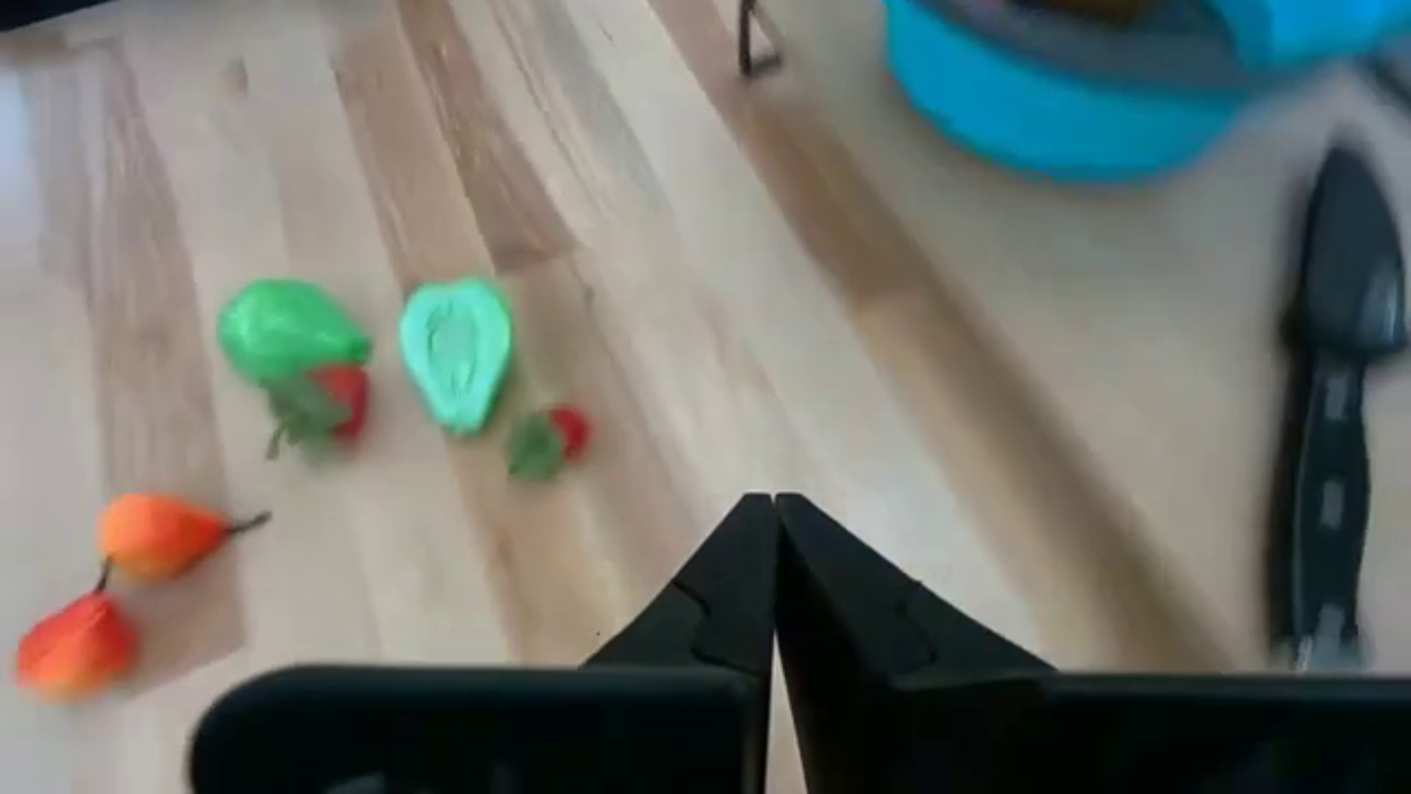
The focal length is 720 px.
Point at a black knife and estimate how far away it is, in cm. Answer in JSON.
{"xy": [1345, 323], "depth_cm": 23.4}
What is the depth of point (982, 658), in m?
0.06
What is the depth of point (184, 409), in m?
0.31
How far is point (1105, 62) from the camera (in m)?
0.20
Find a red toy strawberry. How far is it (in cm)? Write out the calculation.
Position in the image: (316, 398)
Endpoints: (309, 372), (322, 439)
Apparent size = √((322 − 309)² + (439 − 372)²) = 68 px
Physical size ≈ 2.6 cm
Depth = focal length × physical size / apparent size = 720 × 2.6 / 68 = 27.5 cm
